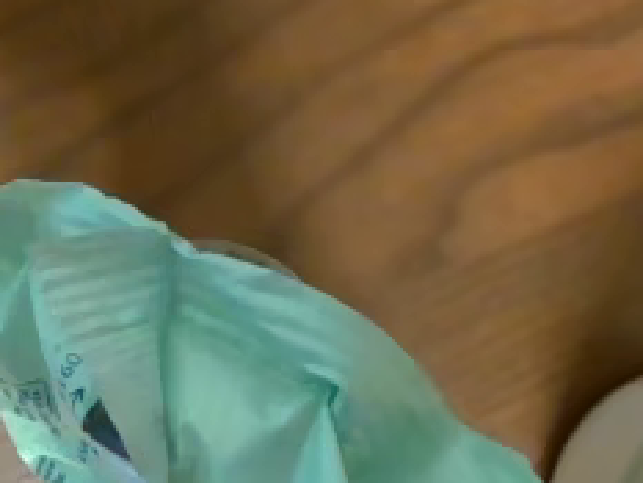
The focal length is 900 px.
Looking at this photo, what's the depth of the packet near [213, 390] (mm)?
about 79 millimetres
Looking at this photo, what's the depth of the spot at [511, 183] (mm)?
about 216 millimetres
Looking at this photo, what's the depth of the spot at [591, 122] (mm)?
about 221 millimetres
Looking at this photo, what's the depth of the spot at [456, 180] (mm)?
about 210 millimetres
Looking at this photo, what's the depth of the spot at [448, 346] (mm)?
about 217 millimetres
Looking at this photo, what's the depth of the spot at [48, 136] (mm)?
about 176 millimetres
